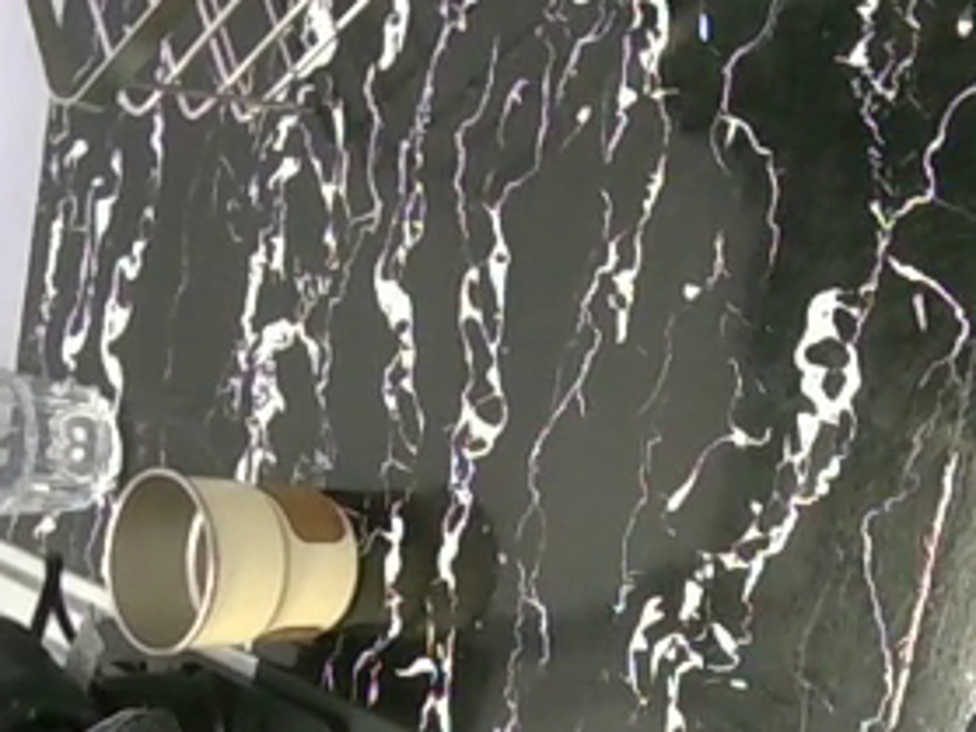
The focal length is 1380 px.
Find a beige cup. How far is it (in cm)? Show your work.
Pixel: (211, 562)
Edges: (106, 562), (358, 562)
Size in the image = 358 - 106 = 252 px
Physical size ≈ 10.7 cm
Distance from the camera = focal length × physical size / size in the image = 1380 × 10.7 / 252 = 58.6 cm
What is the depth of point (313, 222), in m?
0.630
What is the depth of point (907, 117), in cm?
44.1
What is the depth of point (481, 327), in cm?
56.2
